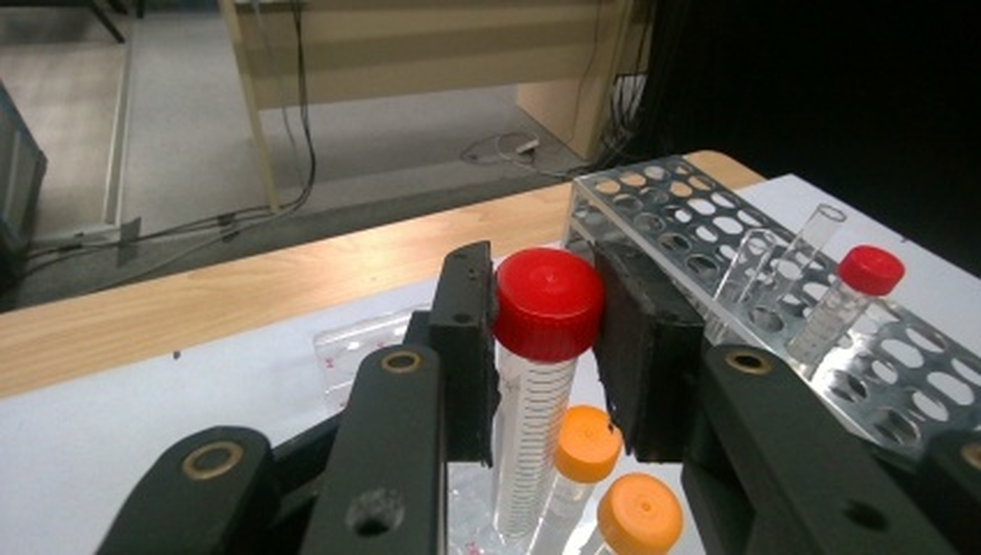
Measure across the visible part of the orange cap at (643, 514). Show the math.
Real size ≈ 2.2 cm
Edge pixels: (598, 514), (681, 514)
Apparent size = 681 - 598 = 83 px
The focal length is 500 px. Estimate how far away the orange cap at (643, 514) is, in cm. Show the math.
Distance = focal length × real size / apparent size = 500 × 2.2 / 83 = 13.3 cm
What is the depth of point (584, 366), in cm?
32.3
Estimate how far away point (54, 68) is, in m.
2.273
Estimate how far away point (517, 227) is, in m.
0.467
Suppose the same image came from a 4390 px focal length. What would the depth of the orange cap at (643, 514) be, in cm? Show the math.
Distance = focal length × real size / apparent size = 4390 × 2.2 / 83 = 116.4 cm
